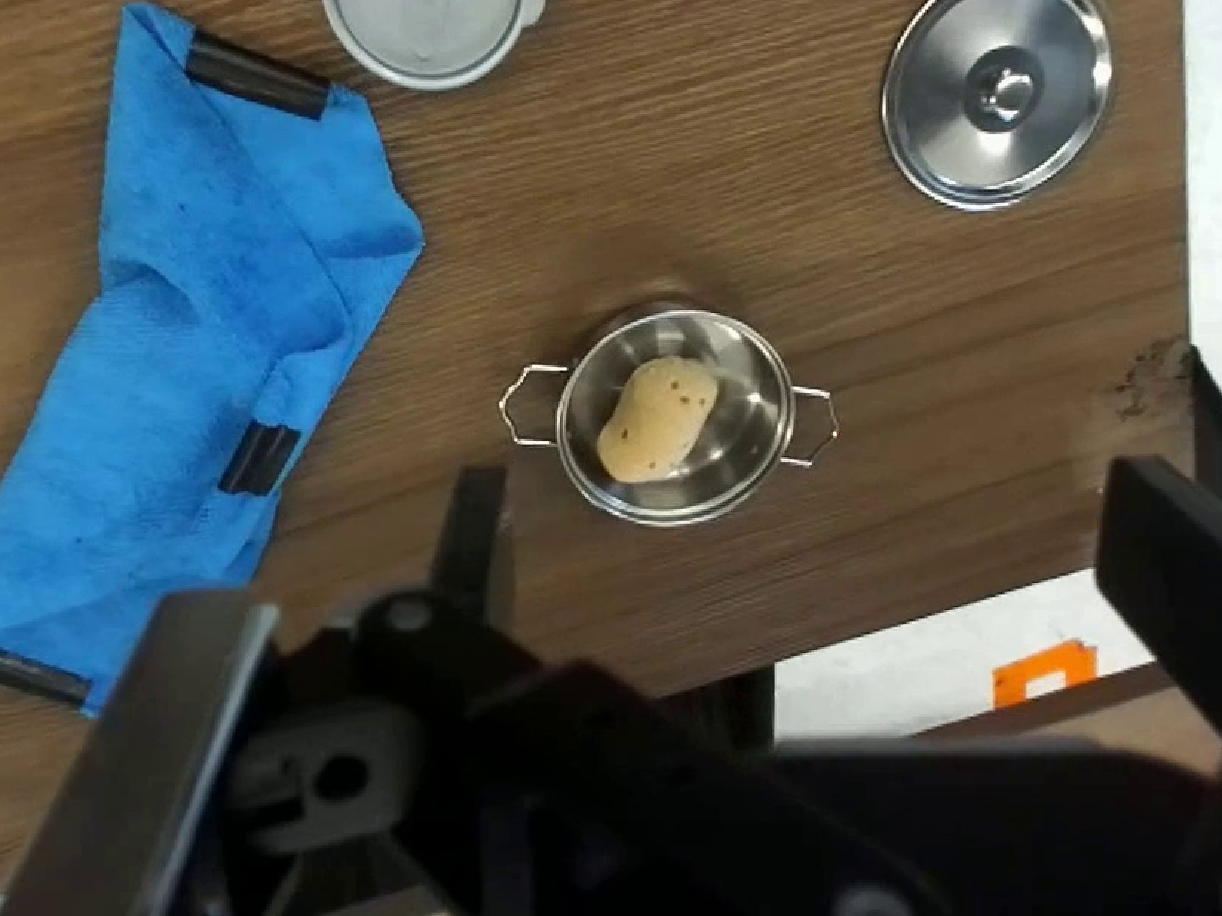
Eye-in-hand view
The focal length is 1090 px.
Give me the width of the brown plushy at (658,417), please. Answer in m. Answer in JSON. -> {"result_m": 0.04}
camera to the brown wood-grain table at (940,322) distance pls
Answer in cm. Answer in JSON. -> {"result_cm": 49}
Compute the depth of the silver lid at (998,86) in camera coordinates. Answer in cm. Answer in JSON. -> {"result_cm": 44}
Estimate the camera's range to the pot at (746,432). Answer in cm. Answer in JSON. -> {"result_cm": 49}
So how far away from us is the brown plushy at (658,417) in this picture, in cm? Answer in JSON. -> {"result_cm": 46}
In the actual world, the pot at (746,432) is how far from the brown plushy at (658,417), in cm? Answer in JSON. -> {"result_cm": 5}
